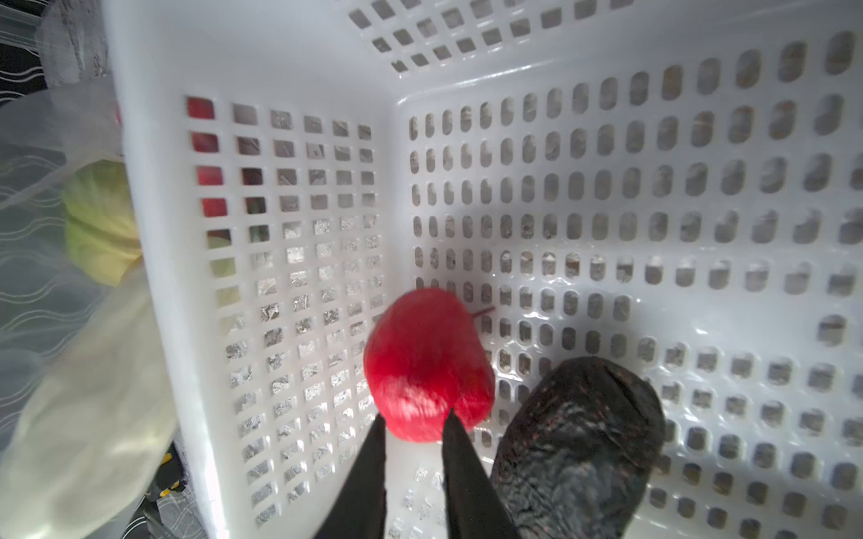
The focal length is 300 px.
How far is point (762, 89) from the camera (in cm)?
9.5
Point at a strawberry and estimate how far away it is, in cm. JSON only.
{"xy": [427, 359], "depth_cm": 10.8}
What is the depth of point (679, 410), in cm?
12.2
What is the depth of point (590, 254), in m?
0.127
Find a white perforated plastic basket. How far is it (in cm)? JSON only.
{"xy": [279, 61], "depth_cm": 11.4}
